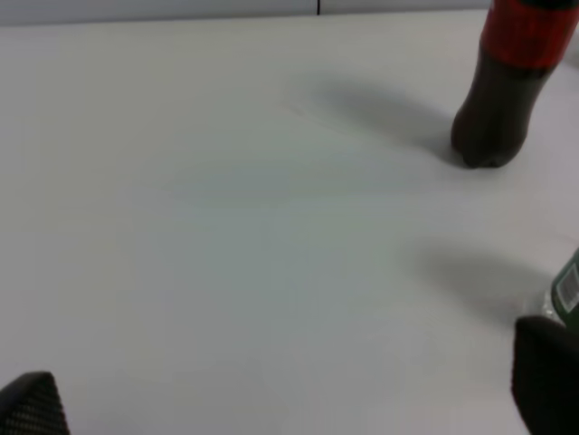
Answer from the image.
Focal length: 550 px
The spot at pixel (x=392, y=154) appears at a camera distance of 0.516 m.
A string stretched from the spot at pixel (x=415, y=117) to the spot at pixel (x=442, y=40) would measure 0.145 m.
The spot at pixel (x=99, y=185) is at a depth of 0.489 m.
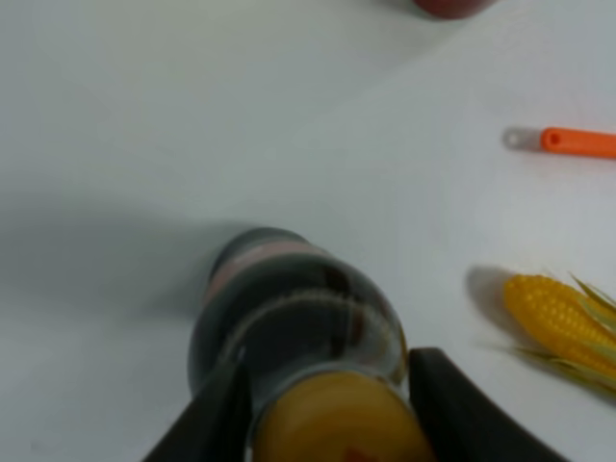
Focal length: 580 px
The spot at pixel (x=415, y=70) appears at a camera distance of 0.324 m.
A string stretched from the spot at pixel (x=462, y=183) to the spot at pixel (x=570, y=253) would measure 0.076 m.
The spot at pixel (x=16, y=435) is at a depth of 0.297 m.
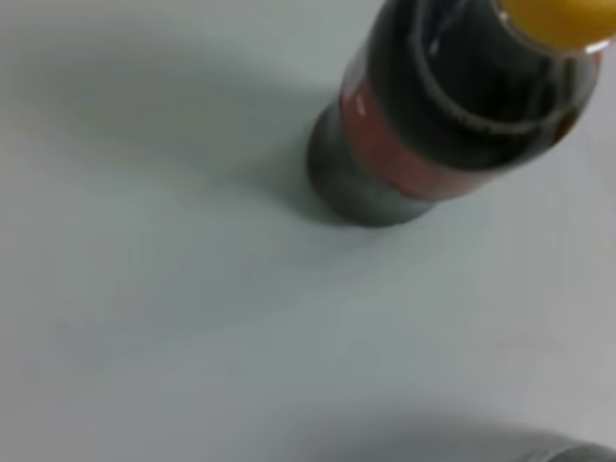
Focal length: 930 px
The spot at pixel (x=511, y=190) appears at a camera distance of 0.418 m.
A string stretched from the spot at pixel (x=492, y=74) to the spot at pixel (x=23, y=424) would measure 0.252 m.
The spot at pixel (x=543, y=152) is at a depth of 0.246 m.
